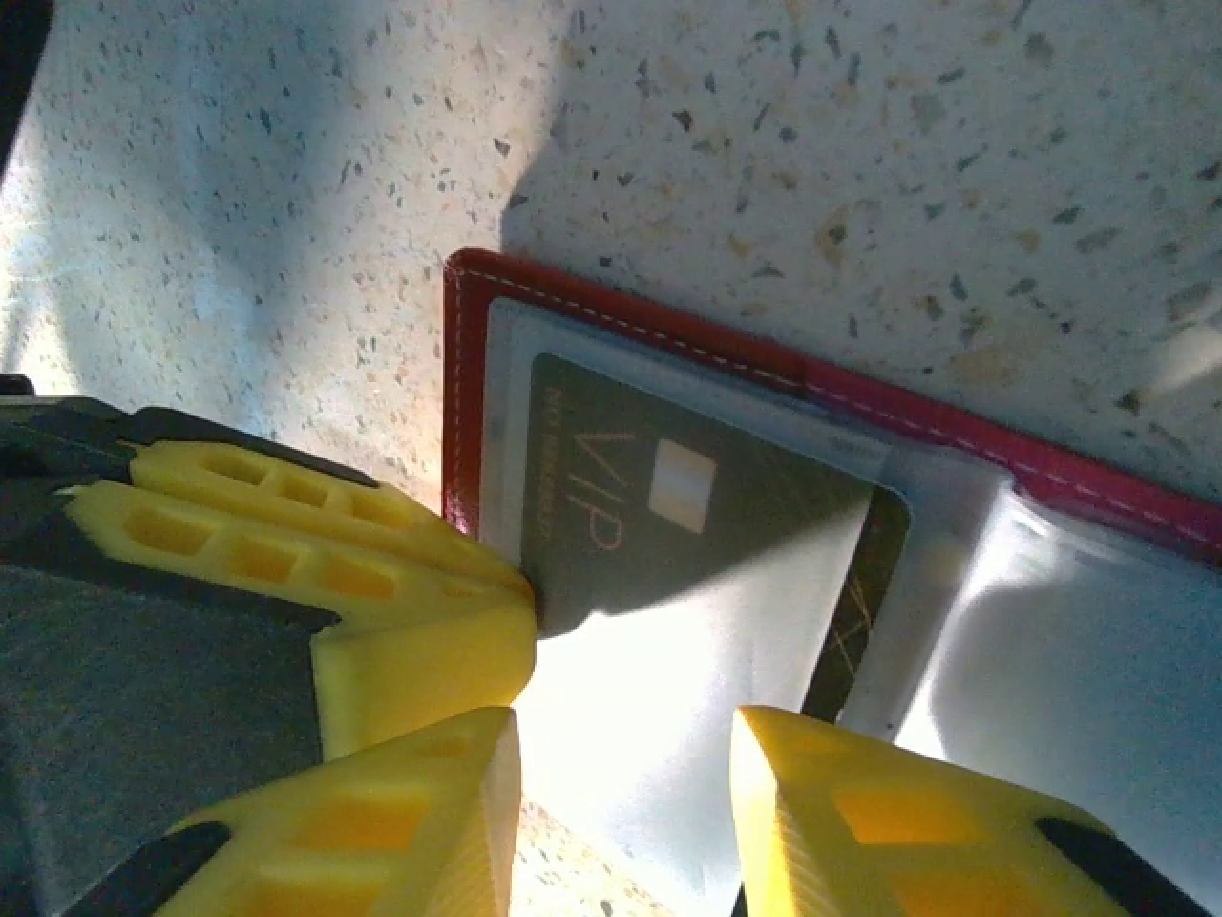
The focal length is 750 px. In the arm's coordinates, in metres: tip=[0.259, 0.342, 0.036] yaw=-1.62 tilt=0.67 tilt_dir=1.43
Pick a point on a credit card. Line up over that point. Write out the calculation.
Credit card: at (650, 554)
Spot straight below the gripper: (695, 676)
Offset right in the image ≈ -0.007 m
Offset up in the image ≈ 0.018 m
Image right, in the arm's axes = (cos(yaw), sin(yaw)) = (cos(-1.62), sin(-1.62)) = (-0.049, -0.999)
Image up, in the arm's axes = (-sin(yaw), cos(yaw)) = (0.999, -0.049)
Move = offset right × image right + offset up × image up = -0.007 × (-0.049, -0.999) + 0.018 × (0.999, -0.049) = (0.018, 0.006) m
Target = tip + move = (0.259, 0.342) + (0.018, 0.006) = (0.277, 0.348) m
Distance to move = √(0.018² + 0.006²) = 0.019 m
Lined up already (within 0.02 m)? 0.019 < 0.02, so yes
